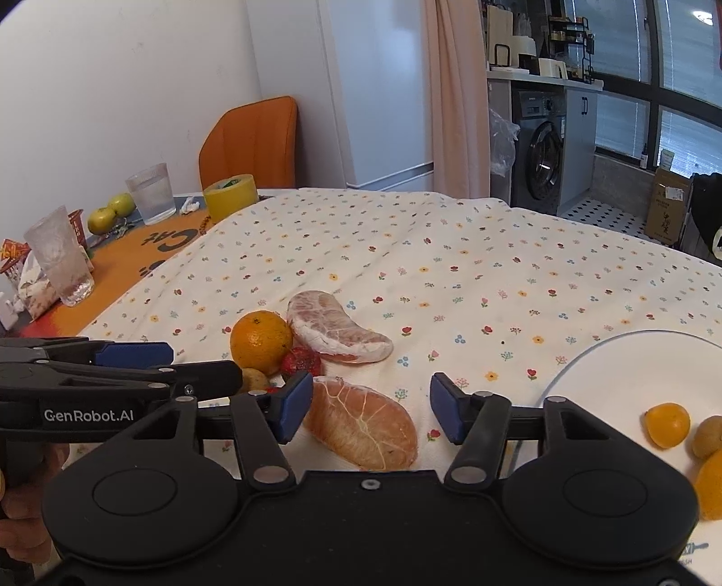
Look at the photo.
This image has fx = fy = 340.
> please estimate depth for pixel x=518, y=211
(Unit: inches) Answer in a sentence.
That's 14.0 in.
> How far away from the viewer does pixel x=401, y=359 sit? (Unit: inches) Tell me briefly.
Approximately 8.0 in.
> How much depth separates pixel x=292, y=253 from pixel x=154, y=162? (Unit: inches) Answer in a sentence.
Pixel x=154, y=162 sits 24.1 in further back.
> Which of these two is further from the camera: pixel x=618, y=305, pixel x=95, y=218? Answer in a sentence.
That's pixel x=95, y=218.
> I want to know how far pixel x=518, y=211 is from pixel x=618, y=305. (Unit: inches) Tell me briefly.
Close to 7.0 in.
> need distance pixel x=154, y=162 to pixel x=95, y=218
(Unit: inches) Tell me briefly.
About 22.4 in, straight-line.
> Give the depth of pixel x=232, y=39 relative to the camera. (Unit: inches) Tell me briefly.
Approximately 35.0 in.
> distance pixel x=401, y=359 and pixel x=232, y=39
(Unit: inches) Answer in a sentence.
My estimate is 52.0 in.
